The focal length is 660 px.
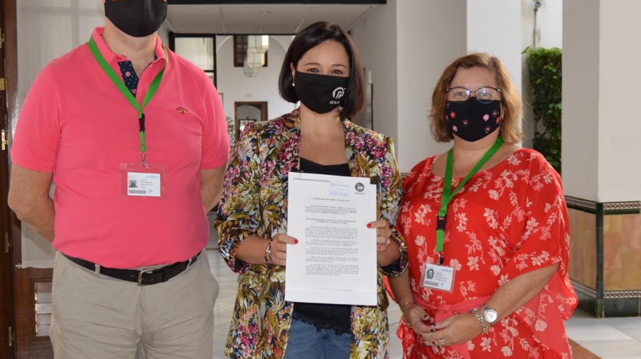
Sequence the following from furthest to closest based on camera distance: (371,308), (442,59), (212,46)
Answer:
(212,46), (442,59), (371,308)

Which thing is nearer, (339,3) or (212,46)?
(339,3)

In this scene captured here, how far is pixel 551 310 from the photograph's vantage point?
6.44 feet

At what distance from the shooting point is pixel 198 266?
6.66 ft

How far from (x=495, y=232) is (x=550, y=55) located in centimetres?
734

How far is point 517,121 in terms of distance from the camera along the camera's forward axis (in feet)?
6.87

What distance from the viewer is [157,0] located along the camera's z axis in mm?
1949

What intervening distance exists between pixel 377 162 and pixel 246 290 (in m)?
0.50

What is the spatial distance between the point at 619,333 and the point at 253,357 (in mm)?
3823

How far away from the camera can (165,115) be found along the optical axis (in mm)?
1932

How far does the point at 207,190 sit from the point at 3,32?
2.53 metres

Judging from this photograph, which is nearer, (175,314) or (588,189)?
(175,314)

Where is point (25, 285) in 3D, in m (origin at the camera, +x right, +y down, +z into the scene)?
(-1.84, 0.66, 4.12)

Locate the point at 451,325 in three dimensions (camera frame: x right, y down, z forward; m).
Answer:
(0.37, 0.41, 1.89)

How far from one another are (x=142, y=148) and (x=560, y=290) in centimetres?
129

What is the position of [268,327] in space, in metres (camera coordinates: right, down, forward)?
(-0.14, 0.39, 1.74)

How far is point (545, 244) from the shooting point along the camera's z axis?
6.11 feet

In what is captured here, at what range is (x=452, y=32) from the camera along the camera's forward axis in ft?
25.9

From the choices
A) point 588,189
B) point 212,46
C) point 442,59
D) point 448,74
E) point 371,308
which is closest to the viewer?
point 371,308

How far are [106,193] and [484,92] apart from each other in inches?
45.8

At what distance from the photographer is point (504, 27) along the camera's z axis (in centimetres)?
722

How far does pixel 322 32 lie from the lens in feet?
5.97

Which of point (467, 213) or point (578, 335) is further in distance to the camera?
point (578, 335)
